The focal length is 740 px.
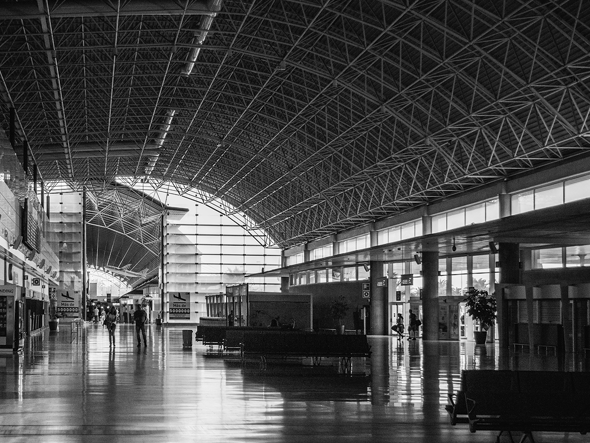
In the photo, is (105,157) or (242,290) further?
(105,157)

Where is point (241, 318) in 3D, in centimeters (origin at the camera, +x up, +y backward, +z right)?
(-527, -4006, -293)

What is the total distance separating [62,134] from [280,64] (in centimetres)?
2218

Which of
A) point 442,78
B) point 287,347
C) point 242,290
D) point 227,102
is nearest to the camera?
point 287,347

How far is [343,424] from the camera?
11047 mm

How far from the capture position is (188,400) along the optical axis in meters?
13.7

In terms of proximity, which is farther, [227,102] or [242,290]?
[227,102]

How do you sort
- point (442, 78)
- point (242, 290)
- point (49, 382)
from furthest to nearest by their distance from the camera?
point (242, 290)
point (442, 78)
point (49, 382)

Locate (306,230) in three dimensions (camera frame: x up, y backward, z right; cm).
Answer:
(-81, -6844, 111)

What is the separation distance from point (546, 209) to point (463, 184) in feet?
59.0

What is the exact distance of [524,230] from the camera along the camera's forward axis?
104ft

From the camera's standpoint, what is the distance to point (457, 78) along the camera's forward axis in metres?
34.0

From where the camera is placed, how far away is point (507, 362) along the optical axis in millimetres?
25197

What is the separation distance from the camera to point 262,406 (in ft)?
42.1

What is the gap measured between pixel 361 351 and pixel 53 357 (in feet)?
37.4

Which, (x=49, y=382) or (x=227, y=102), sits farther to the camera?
(x=227, y=102)

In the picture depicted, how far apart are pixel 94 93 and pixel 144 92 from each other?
305 cm

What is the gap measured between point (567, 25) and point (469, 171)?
14131mm

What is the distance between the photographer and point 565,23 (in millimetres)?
25090

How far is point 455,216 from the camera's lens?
148ft

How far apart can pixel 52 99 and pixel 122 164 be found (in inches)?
1087

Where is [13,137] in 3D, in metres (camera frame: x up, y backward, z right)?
(4.09, -35.87, -13.69)

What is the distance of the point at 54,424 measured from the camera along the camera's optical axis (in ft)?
35.3
